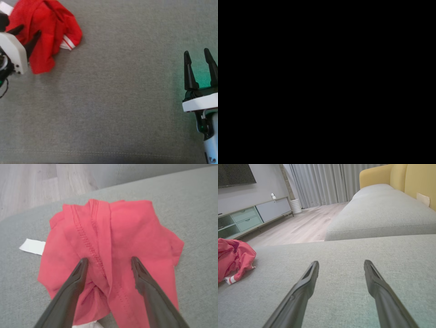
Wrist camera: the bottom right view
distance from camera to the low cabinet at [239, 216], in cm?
approx. 195.2cm
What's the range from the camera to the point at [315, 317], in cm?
approx. 14.1cm
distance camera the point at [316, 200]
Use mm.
approx. 3884mm
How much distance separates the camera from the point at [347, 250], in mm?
approx. 275mm
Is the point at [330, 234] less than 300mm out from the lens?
no
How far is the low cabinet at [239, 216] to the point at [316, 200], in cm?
approx. 242.1cm
